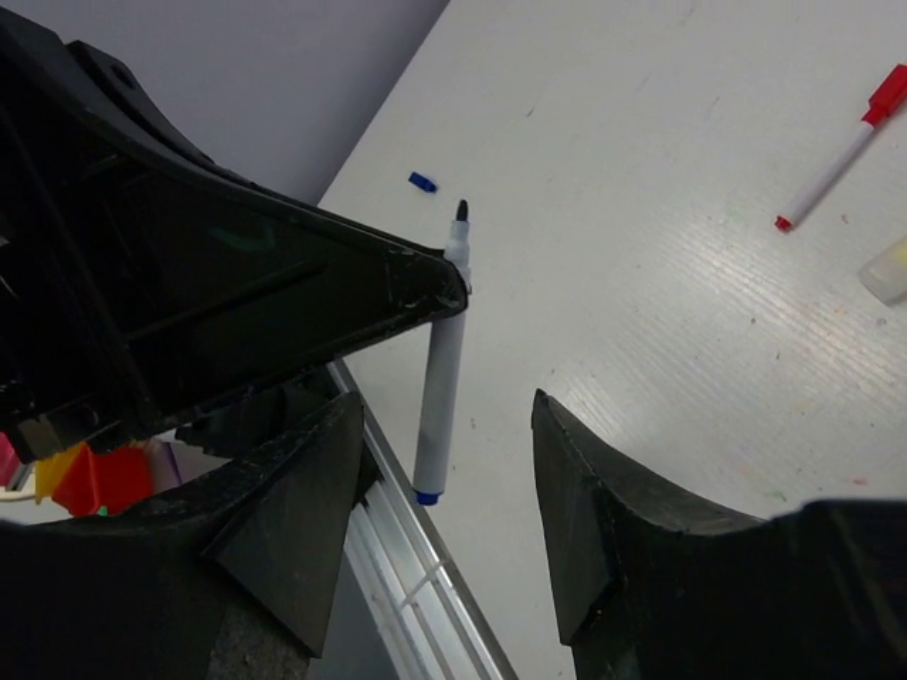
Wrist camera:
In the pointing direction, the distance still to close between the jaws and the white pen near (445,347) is 1.5 centimetres.
